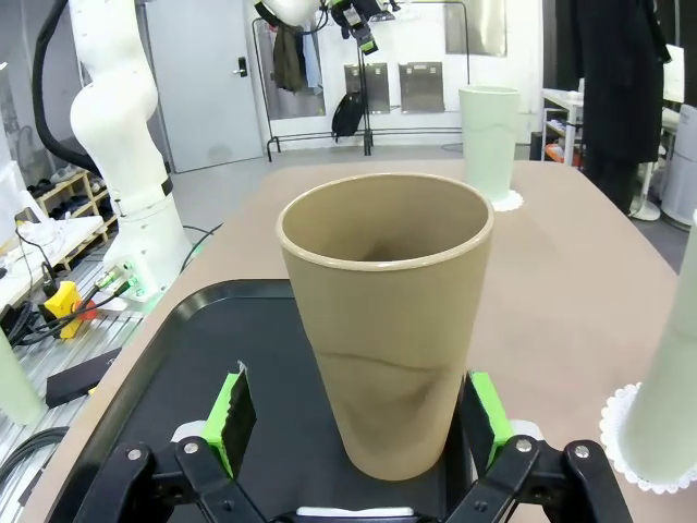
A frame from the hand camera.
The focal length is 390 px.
**Question:** Looking at the picture, what's the actual width of the brown cup near [383, 316]?
(1) 14.3 centimetres (2) 3.5 centimetres (3) 7.0 centimetres
**Answer:** (3) 7.0 centimetres

**Question:** Give the depth of the brown cup near [383, 316] relative to the camera.
(1) 6.1 centimetres (2) 13.0 centimetres
**Answer:** (2) 13.0 centimetres

**Question:** Of the tray near [175, 376] and the mint cup near [670, 404], which one is farther from the camera?
(1) the mint cup (2) the tray
**Answer:** (2) the tray

